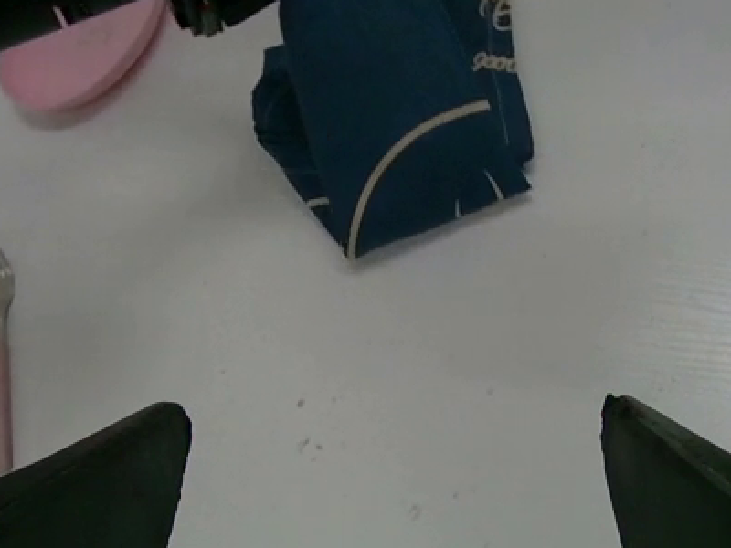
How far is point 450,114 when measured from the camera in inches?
16.77

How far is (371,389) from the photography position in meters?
0.456

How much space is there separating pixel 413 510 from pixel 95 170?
42.1cm

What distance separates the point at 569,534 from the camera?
0.373 metres

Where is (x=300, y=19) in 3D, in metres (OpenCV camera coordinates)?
(-0.035, -0.141, 0.415)

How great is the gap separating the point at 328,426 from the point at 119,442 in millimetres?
350

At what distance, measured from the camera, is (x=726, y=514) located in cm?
8.4

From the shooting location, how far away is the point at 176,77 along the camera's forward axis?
651 mm

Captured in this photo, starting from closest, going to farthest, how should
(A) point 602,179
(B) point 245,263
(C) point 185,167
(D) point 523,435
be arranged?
(D) point 523,435 → (A) point 602,179 → (B) point 245,263 → (C) point 185,167

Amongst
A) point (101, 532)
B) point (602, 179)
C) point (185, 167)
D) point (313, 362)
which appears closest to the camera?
point (101, 532)

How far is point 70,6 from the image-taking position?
381 mm

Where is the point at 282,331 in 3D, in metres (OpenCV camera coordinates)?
(-0.057, 0.040, 0.503)

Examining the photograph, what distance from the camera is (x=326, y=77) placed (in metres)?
0.425

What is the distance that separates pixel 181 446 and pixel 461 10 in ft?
1.253

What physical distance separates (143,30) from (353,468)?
452mm

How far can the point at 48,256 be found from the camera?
63.9 cm

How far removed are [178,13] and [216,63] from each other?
0.234 metres

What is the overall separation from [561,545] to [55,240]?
0.491 metres

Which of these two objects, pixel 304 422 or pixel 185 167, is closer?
pixel 304 422

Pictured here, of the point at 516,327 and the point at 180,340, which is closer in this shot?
the point at 516,327

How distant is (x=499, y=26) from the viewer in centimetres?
47.8

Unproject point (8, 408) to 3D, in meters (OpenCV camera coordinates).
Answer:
(-0.287, 0.109, 0.593)

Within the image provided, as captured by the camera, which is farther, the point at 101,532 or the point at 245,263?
the point at 245,263
